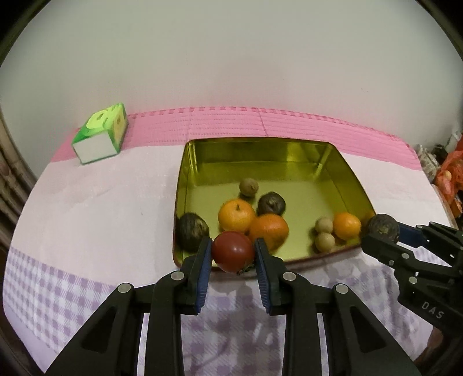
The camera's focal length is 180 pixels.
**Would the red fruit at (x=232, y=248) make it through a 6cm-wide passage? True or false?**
True

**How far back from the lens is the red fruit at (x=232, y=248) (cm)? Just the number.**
10.4

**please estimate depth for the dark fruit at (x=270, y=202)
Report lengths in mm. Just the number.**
206

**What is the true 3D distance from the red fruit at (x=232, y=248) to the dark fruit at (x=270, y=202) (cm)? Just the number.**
11.4

